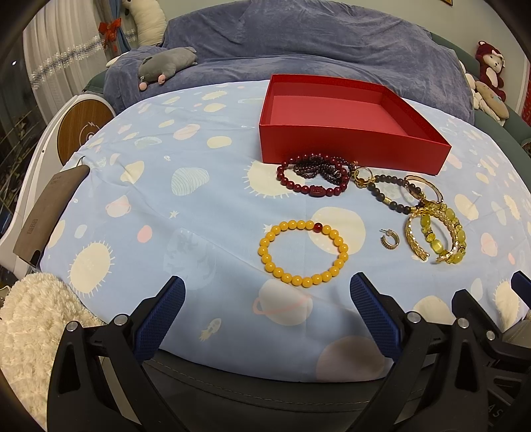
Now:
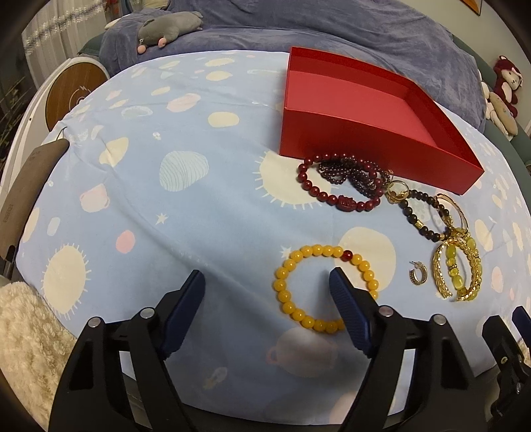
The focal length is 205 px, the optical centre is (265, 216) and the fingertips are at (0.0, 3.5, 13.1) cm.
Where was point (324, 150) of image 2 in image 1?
[298, 153]
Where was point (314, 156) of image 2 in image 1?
[289, 159]
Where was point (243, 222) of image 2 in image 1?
[234, 211]
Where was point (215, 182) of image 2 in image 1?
[213, 187]
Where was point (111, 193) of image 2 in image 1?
[133, 202]
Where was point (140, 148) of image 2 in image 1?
[154, 168]
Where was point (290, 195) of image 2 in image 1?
[271, 190]
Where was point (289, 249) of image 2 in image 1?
[270, 226]
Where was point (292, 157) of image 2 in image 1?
[273, 163]
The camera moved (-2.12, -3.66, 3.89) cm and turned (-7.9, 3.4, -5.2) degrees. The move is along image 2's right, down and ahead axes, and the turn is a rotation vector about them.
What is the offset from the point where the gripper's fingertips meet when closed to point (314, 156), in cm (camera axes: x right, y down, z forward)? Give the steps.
Same point in image 1: (289, 159)
Lens distortion: small
With the camera's turn undone = (289, 159) rotated by (7.9, -3.4, 5.2) degrees = (284, 130)
Disparity in x = 284 - 314 = -30 px
Pixels from centre = 284 - 265 = 19 px
Depth = (focal length * move right - pixels from centre * move ahead) / disparity = (205 * (-2.12) - 19 * 3.89) / (-30) = (-434.6 - 73.91) / (-30) = -508.51 / (-30) = 17.0 cm
Right of the camera: about 4.2 cm
Down from the camera: about -5.3 cm
From the fingertips = (right, down, depth) - fingertips = (4.2, -5.3, 17.0) - (0.0, 3.5, 13.1) = (4.2, -8.8, 3.9) cm
Between the fingers? no
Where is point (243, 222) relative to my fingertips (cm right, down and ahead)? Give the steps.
Same point in image 1: (234, 211)
Lens distortion: small
With the camera's turn undone = (234, 211) rotated by (7.9, -3.4, 5.2) degrees = (223, 179)
Disparity in y = 179 - 222 = -43 px
Pixels from centre = 179 - 216 = -37 px
Depth = (focal length * move down - pixels from centre * move ahead) / disparity = (205 * (-3.66) - (-37) * 3.89) / (-43) = (-750.3 - (-143.93)) / (-43) = -606.37 / (-43) = 14.1 cm
Right of the camera = (x - centre x) * depth / focal length = (243 - 265) * 14.1 / 205 = -1.5 cm
Down from the camera = (y - centre y) * depth / focal length = (222 - 216) * 14.1 / 205 = 0.4 cm
From the fingertips = (right, down, depth) - fingertips = (-1.5, 0.4, 14.1) - (0.0, 3.5, 13.1) = (-1.5, -3.1, 1.0) cm
Between the fingers? no
